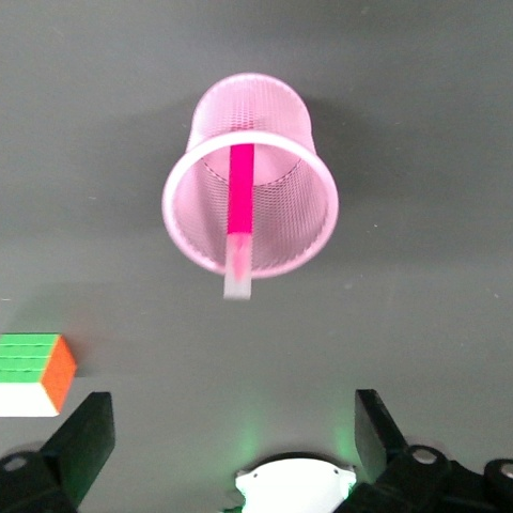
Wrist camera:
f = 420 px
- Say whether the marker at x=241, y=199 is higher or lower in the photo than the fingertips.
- higher
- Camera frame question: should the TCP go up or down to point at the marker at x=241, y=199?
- up
